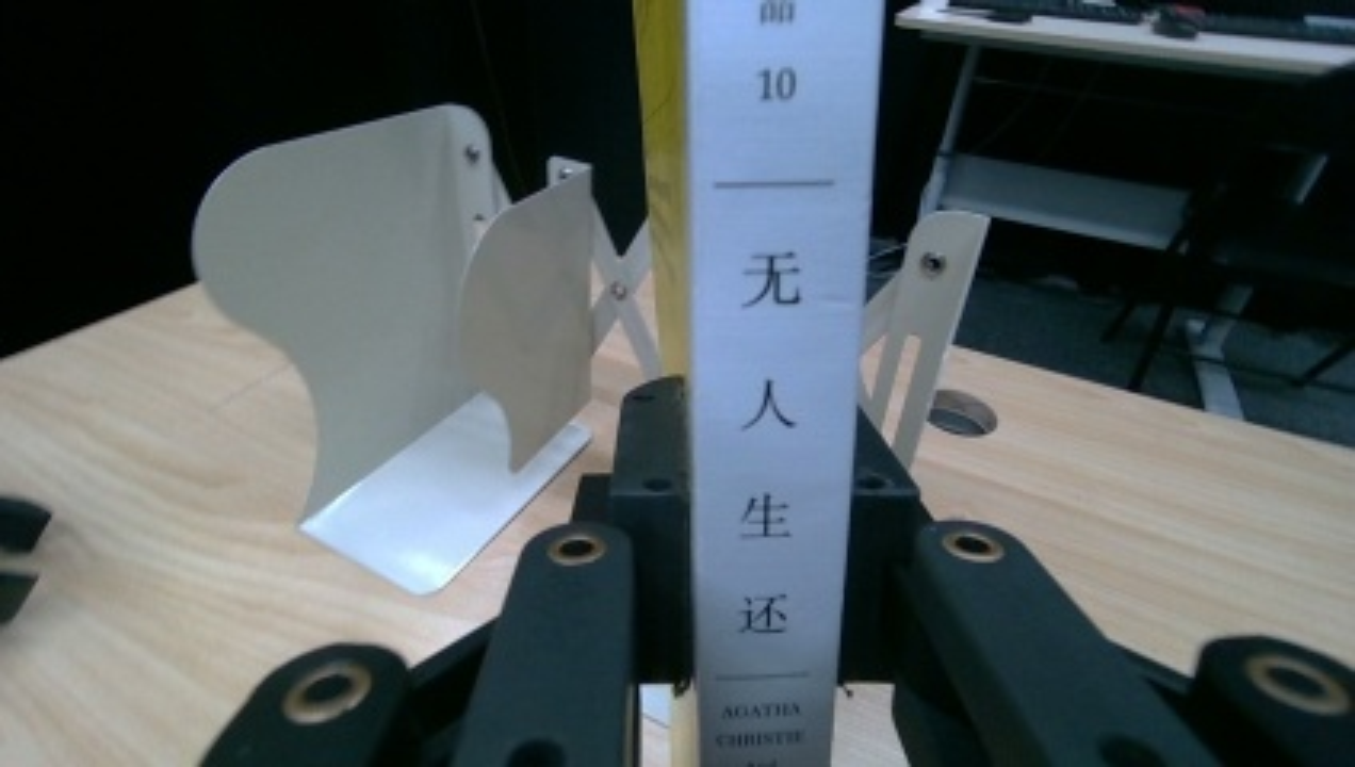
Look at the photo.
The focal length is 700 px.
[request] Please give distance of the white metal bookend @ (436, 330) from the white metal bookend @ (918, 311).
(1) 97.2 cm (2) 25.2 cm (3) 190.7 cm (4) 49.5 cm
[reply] 2
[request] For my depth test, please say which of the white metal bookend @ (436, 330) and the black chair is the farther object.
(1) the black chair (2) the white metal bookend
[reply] 1
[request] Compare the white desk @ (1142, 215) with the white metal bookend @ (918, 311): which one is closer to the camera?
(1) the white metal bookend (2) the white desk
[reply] 1
